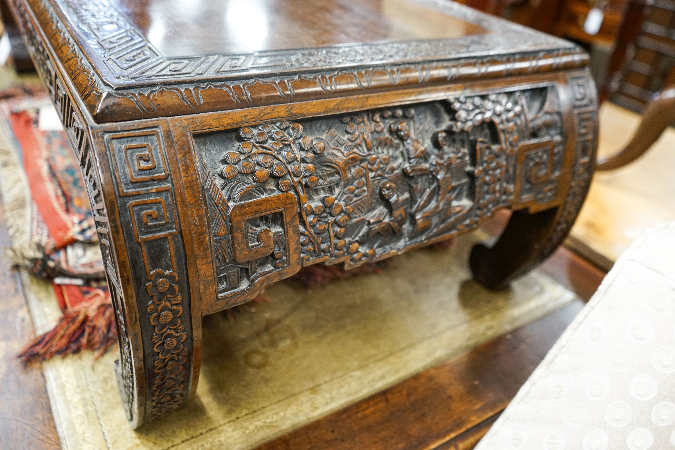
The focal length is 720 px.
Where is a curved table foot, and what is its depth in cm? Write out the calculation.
Position in the image: (516, 248)
Edge pixels: (476, 280), (560, 208)
Apparent size = √((560 − 476)² + (280 − 208)²) = 111 px
Physical size ≈ 13.0 cm
Distance from the camera = focal length × physical size ÷ apparent size = 720 × 13.0 ÷ 111 = 84.3 cm
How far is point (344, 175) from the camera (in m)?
0.62
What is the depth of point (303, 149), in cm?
60.3
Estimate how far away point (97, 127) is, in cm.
53.1
